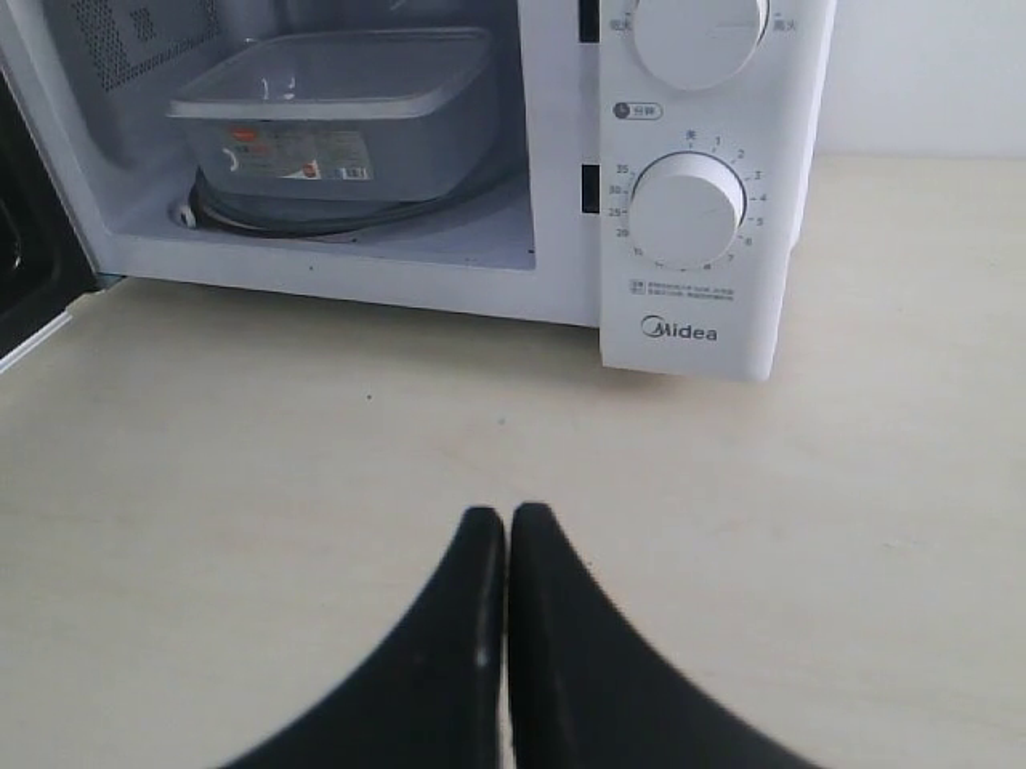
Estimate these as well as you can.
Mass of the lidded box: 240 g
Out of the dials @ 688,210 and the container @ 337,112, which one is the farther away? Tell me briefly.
It would be the container.

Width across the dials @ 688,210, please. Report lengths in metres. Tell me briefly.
It measures about 0.044 meters.

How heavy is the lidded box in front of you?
240 g

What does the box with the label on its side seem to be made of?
It seems to be made of translucent plastic.

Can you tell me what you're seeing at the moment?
I see an open white Midea microwave on a pale surface with a lidded, see-through container inside it, and the dark tips of my gripper at the bottom of the view.

